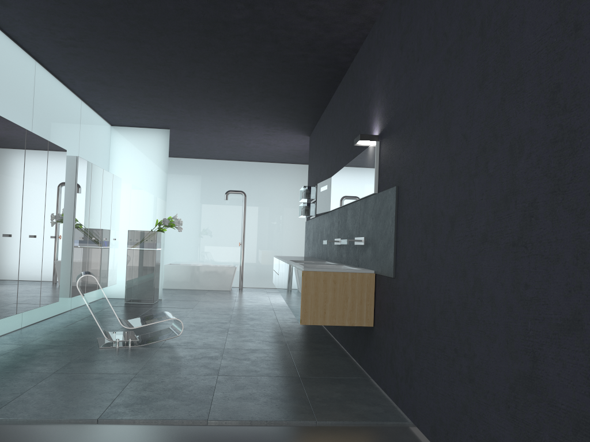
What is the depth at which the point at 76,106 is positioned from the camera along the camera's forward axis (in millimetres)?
8978

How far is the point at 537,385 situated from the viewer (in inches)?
88.0

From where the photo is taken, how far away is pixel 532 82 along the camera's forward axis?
93.5 inches

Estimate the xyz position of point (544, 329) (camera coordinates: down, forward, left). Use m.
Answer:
(0.42, 2.20, -1.07)

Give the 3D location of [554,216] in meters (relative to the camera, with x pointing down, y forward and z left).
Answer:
(-0.07, 2.16, -1.10)

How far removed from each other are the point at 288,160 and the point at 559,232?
13080mm

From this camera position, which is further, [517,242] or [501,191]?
[501,191]

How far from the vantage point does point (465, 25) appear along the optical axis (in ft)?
10.4

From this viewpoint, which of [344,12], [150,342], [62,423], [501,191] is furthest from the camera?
[150,342]

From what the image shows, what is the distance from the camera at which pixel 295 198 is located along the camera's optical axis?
15388mm

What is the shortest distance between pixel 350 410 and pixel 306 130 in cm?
774

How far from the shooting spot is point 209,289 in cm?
1392

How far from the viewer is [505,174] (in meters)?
2.59

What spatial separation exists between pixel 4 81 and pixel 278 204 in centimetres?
957

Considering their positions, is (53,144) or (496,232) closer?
(496,232)

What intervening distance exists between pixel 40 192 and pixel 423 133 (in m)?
5.06

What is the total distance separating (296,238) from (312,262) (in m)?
7.68

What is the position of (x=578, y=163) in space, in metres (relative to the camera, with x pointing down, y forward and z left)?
(-0.27, 2.02, -1.12)

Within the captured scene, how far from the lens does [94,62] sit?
723cm

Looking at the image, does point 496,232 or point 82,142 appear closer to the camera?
point 496,232

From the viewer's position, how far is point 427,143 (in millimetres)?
3759

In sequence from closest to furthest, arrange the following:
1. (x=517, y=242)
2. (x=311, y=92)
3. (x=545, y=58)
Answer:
(x=545, y=58), (x=517, y=242), (x=311, y=92)

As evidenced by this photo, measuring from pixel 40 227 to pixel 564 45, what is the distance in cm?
637
